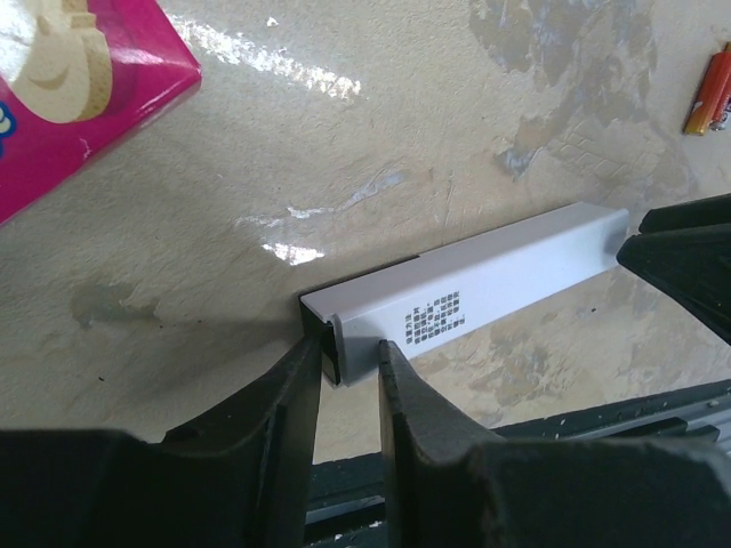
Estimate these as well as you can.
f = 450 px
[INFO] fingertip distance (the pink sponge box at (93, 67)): 103mm.
